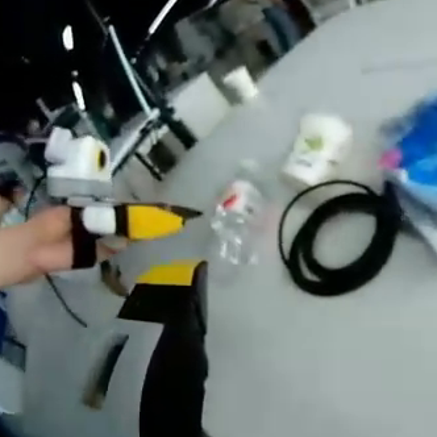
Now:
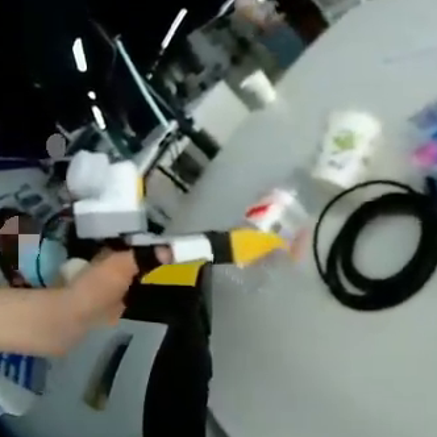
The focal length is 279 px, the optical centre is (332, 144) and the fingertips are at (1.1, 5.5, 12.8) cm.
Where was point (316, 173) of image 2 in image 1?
[285, 169]
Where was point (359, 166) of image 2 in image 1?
[326, 166]
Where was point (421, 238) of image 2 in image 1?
[375, 235]
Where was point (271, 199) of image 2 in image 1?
[241, 190]
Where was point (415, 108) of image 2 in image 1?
[384, 117]
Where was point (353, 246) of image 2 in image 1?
[314, 238]
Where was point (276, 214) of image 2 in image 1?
[244, 204]
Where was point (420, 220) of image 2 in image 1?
[376, 218]
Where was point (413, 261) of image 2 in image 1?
[367, 254]
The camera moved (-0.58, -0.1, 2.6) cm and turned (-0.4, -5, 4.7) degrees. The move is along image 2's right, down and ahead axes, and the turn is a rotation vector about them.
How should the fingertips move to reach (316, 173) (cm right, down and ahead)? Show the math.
Match in image 1: (285, 169)
Lens distortion: small
Without the rotation = (285, 169) rotated by (0.4, 5, -4.7) degrees = (312, 170)
Shift in x = 312 - 316 = -4 px, too small to triangulate
Estimated depth ≈ 26.8 cm
Right of the camera = (x - centre x) * depth / focal length = (316 - 332) * 26.8 / 279 = -1.5 cm
Down from the camera = (y - centre y) * depth / focal length = (173 - 144) * 26.8 / 279 = 2.8 cm
From the fingertips = (right, down, depth) - fingertips = (-1.5, 2.8, 26.8) - (1.1, 5.5, 12.8) = (-2.6, -2.7, 14.0) cm
Between the fingers? no
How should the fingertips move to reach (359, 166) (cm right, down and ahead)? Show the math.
Match in image 1: (326, 166)
Lens distortion: small
Without the rotation = (326, 166) rotated by (0.4, 5, -4.7) degrees = (352, 164)
Shift in x = 352 - 359 = -7 px, too small to triangulate
Estimated depth ≈ 27.1 cm
Right of the camera = (x - centre x) * depth / focal length = (359 - 332) * 27.1 / 279 = 2.6 cm
Down from the camera = (y - centre y) * depth / focal length = (166 - 144) * 27.1 / 279 = 2.1 cm
From the fingertips = (right, down, depth) - fingertips = (2.6, 2.1, 27.1) - (1.1, 5.5, 12.8) = (1.5, -3.4, 14.3) cm
Between the fingers? no
